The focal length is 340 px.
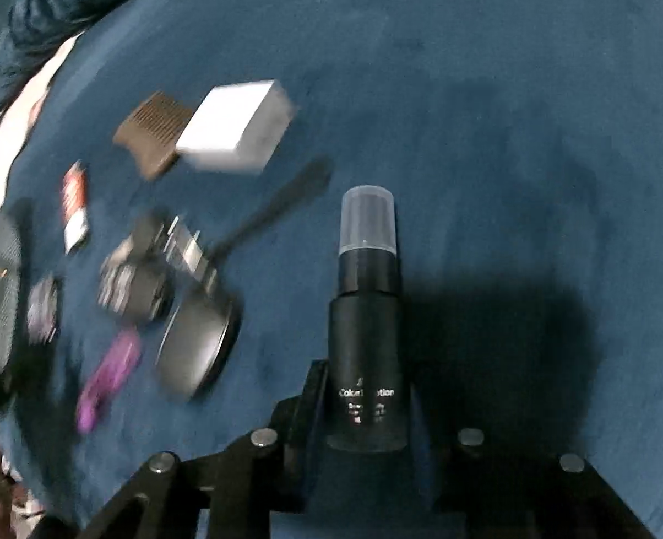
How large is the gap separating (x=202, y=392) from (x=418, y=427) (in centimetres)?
9.9

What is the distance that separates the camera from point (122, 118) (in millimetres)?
226

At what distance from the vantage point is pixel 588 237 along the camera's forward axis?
102mm

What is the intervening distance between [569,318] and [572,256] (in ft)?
0.077

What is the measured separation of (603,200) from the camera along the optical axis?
0.103 meters

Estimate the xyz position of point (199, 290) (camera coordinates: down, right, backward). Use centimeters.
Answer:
(0.9, -6.0, -14.5)

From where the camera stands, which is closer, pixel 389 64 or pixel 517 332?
pixel 517 332

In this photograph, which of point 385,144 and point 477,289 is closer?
point 477,289

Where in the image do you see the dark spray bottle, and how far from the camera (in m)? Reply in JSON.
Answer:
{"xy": [368, 328], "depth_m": 0.102}

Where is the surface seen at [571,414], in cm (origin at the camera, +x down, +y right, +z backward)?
(5.0, 8.5, -9.0)

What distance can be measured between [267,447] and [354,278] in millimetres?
59

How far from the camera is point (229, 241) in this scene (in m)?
0.152

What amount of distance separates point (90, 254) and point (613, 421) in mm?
299

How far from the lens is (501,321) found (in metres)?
0.107

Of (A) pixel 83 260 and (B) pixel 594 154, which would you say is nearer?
(B) pixel 594 154

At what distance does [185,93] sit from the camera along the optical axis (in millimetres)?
203

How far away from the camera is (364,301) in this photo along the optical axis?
106mm

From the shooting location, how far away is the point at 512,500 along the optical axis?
4.6 centimetres
